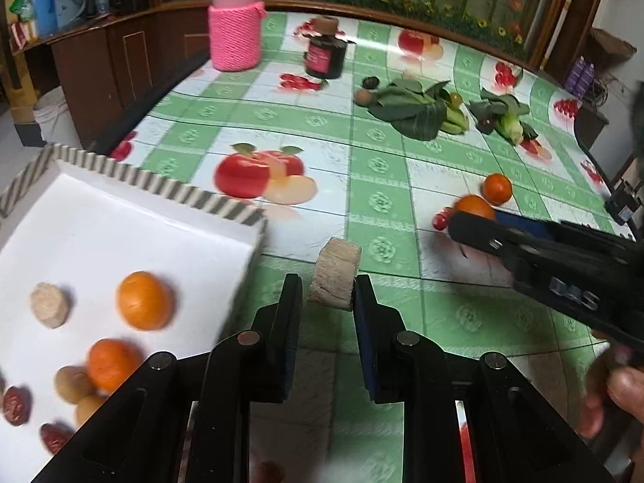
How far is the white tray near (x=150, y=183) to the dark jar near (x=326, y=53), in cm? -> Roughly 30.1 cm.
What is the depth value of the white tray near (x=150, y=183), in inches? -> It's 6.9 in away.
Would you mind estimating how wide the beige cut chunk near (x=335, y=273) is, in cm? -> 1.6 cm or so.
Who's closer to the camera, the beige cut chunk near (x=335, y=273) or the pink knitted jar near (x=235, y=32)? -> The beige cut chunk.
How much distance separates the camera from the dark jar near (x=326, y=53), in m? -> About 0.362 m from the camera.
